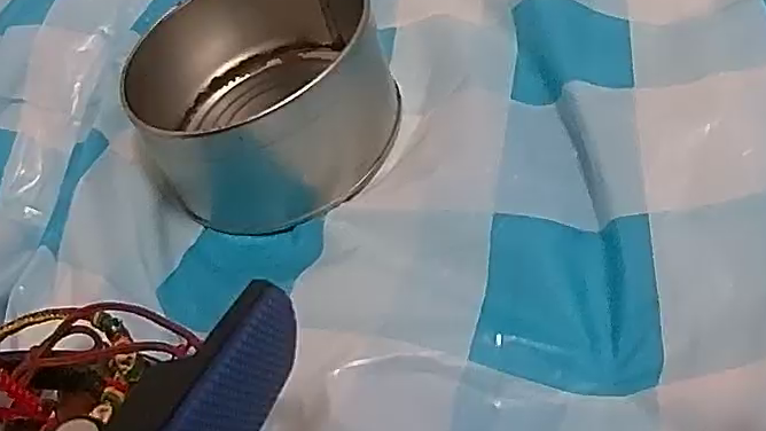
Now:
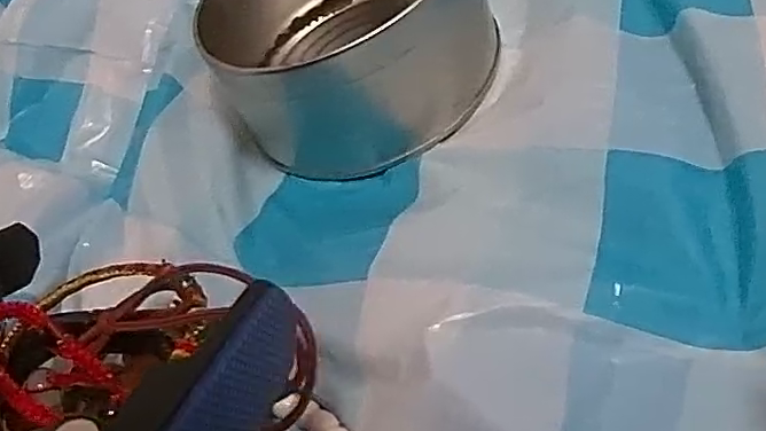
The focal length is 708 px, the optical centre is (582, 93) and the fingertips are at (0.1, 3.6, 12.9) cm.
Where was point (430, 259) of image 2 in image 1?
[332, 310]
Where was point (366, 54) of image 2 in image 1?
[277, 120]
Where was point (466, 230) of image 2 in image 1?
[364, 285]
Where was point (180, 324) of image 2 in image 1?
[107, 364]
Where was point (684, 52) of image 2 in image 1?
[568, 121]
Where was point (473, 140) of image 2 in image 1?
[372, 201]
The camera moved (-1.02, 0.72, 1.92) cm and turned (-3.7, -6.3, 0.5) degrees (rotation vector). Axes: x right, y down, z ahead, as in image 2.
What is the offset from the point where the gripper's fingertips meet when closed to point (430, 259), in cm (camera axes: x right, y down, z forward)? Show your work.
Match in image 1: (332, 310)
Lens distortion: too large to triangulate
Estimated depth ≈ 18.1 cm
Right of the camera ≈ -4.0 cm
Down from the camera ≈ 4.4 cm
From the fingertips = (right, down, depth) - fingertips = (-4.0, 4.4, 18.1) - (0.1, 3.6, 12.9) = (-4.1, 0.8, 5.2) cm
Is that point where the fingertips would close? no
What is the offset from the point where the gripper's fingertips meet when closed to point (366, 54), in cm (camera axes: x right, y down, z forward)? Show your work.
Match in image 1: (277, 120)
Lens distortion: too large to triangulate
Estimated depth ≈ 18.9 cm
Right of the camera ≈ -6.0 cm
Down from the camera ≈ -1.1 cm
From the fingertips = (right, down, depth) - fingertips = (-6.0, -1.1, 18.9) - (0.1, 3.6, 12.9) = (-6.1, -4.7, 6.0) cm
Is that point where the fingertips would close? no
